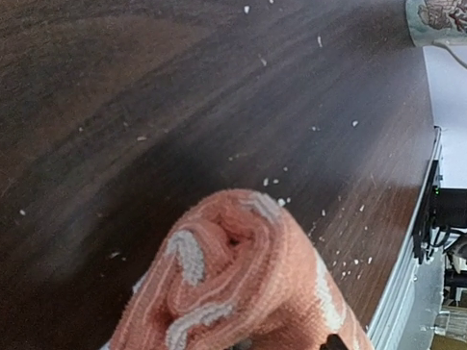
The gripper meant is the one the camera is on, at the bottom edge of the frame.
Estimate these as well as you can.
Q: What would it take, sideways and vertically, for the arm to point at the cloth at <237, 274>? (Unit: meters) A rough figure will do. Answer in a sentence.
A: The in-plane displacement between the gripper axis and the cloth at <237, 274> amounts to 0.01 m to the left and 0.03 m up.
